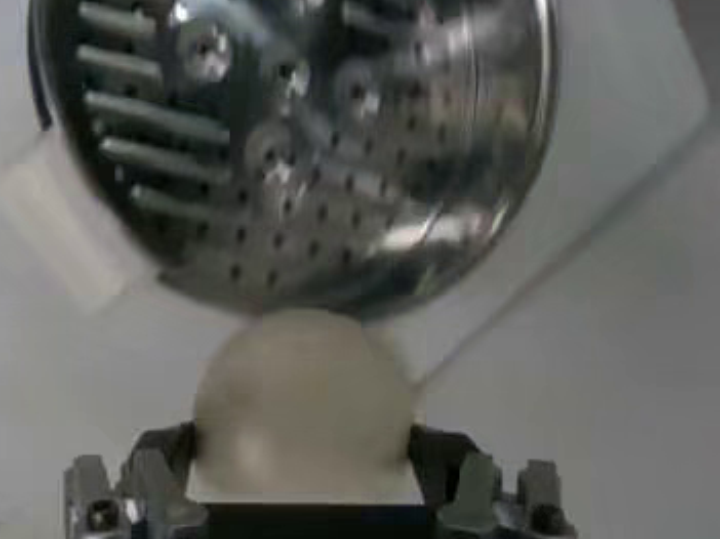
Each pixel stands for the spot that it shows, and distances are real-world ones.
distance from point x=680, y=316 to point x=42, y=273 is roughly 536 mm
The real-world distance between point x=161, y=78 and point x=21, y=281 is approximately 206 mm.
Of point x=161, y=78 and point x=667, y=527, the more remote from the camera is point x=667, y=527.
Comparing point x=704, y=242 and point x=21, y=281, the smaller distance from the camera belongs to point x=21, y=281.
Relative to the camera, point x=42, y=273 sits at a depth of 481 mm.
